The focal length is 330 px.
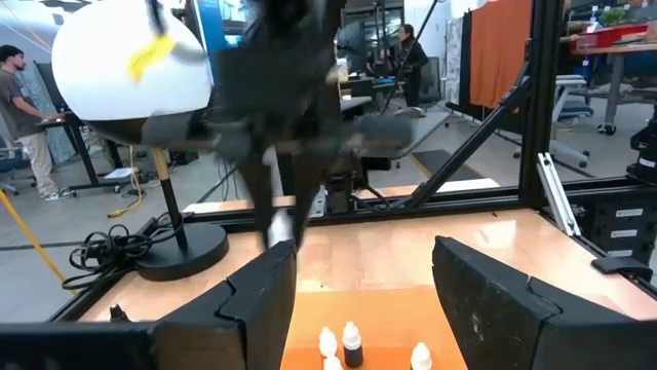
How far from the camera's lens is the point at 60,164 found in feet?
15.391

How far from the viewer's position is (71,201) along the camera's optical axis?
3587 millimetres

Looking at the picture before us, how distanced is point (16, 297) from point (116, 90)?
2.371 m

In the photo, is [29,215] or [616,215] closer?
[616,215]

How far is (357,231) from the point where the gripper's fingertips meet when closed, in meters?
0.497

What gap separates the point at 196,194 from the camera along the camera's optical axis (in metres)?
3.344

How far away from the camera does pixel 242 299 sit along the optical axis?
6.6 centimetres

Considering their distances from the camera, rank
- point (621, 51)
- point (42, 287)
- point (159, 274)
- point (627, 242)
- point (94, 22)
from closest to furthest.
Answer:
1. point (94, 22)
2. point (159, 274)
3. point (627, 242)
4. point (42, 287)
5. point (621, 51)

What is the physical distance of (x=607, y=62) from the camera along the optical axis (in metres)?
3.634

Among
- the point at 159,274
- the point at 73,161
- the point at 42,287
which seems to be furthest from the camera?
the point at 73,161

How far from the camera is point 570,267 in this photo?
44.0 centimetres

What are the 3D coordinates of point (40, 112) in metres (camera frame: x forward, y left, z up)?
(3.514, 3.107, 0.810)

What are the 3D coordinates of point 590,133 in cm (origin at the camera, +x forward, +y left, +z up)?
(360.0, -284.3, 60.5)

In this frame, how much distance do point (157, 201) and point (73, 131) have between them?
3.924 ft

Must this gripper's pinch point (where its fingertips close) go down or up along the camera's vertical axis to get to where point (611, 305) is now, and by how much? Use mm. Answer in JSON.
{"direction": "down", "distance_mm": 113}

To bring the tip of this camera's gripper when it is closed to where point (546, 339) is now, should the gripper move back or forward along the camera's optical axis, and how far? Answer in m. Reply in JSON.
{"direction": "back", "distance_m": 0.053}

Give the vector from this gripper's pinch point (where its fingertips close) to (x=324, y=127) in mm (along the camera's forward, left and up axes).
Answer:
(112, 14, 59)

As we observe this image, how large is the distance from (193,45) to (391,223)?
0.435 metres

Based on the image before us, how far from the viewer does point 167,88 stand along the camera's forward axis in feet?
1.430

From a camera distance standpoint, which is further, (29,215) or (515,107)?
(29,215)

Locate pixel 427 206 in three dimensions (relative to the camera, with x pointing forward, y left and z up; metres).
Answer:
(0.634, -0.184, -0.034)

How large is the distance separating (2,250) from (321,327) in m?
3.441

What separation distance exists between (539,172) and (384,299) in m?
0.424

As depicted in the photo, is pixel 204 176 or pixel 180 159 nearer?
pixel 204 176

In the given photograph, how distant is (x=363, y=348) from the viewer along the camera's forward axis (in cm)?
35.2

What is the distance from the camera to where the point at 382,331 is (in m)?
0.350

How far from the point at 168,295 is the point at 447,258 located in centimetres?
48.7
